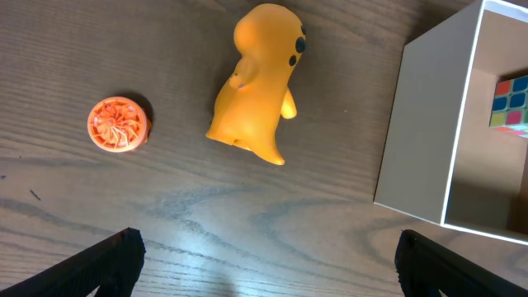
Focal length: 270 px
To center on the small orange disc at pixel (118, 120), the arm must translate left.
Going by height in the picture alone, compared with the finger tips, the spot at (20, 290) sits lower.
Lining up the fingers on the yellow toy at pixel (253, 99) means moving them 0.4 in left and 0.4 in up.
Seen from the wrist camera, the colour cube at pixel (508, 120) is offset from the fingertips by 10.6 in right.
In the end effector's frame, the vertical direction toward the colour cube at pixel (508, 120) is down.
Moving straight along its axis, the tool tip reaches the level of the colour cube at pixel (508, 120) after 8.3 in.
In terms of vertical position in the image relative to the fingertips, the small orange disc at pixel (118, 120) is further up.
